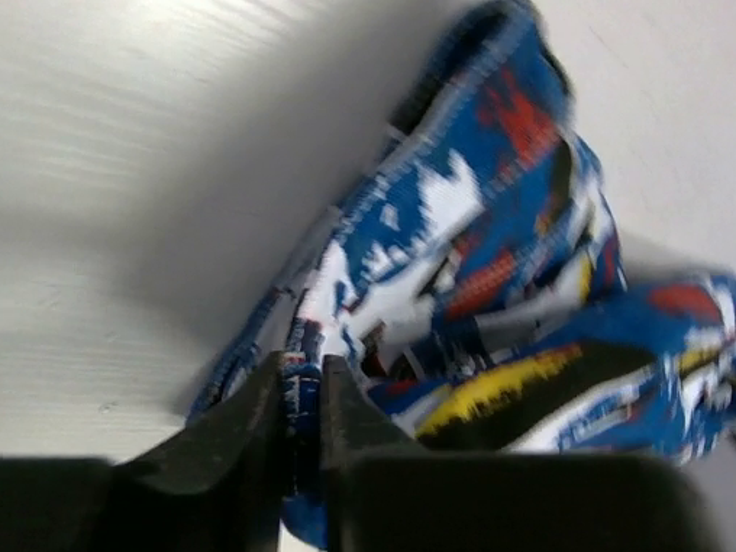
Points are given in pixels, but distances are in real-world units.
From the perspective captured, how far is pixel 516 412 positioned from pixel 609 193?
160 millimetres

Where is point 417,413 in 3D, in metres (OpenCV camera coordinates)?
(0.017, 0.046, 0.192)

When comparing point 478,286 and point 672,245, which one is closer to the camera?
point 478,286

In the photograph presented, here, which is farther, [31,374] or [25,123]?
[31,374]

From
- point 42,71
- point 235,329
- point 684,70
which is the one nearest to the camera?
point 42,71

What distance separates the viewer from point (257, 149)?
0.17 meters

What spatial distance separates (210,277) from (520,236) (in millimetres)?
112

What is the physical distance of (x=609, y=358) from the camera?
245mm

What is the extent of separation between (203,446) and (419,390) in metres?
0.12

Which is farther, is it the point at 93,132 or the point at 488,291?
the point at 488,291

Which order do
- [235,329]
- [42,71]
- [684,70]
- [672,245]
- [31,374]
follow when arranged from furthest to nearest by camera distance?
[672,245] > [684,70] > [235,329] > [31,374] > [42,71]

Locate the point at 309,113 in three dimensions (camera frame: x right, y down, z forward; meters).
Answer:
(-0.018, -0.050, 0.178)

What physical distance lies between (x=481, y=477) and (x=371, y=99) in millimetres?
170

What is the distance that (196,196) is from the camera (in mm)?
167

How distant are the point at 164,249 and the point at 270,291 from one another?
44 mm

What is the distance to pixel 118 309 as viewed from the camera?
16.9cm

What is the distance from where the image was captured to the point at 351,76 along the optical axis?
7.12 inches

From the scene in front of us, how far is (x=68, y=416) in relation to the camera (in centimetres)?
17.5

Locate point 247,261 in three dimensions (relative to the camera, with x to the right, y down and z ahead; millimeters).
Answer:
(-41, -5, 190)

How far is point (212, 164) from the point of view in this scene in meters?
0.17

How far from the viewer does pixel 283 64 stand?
0.17 metres

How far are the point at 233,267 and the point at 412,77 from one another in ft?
0.29

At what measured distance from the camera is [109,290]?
0.540ft
